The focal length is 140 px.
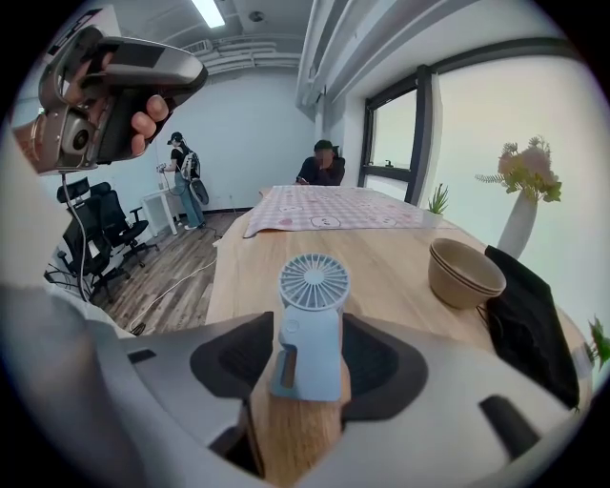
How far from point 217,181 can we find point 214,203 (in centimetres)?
48.0

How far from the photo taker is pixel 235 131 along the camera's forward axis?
207.3 cm

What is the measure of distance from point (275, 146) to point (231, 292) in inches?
114.08

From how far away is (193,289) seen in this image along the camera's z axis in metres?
1.04

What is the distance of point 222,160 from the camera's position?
230.6cm

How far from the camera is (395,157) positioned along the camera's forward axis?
1178 millimetres

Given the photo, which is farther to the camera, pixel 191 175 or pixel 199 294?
pixel 191 175

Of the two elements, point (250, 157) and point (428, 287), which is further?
point (250, 157)

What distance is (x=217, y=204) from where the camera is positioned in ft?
8.96

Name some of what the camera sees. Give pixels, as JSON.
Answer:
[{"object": "small light-blue handheld fan", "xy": [310, 325]}]

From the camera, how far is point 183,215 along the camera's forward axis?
2615 millimetres

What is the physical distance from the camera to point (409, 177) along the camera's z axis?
0.94 m

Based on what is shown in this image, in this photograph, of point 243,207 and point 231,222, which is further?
point 243,207

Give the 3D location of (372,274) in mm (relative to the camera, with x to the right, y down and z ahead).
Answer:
(95, 45, 204)

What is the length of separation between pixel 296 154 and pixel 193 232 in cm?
227.0

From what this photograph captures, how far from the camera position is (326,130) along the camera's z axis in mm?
1997

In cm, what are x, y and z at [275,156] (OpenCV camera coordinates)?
(-60.7, -164.5, 241.4)

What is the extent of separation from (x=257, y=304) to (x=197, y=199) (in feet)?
9.21
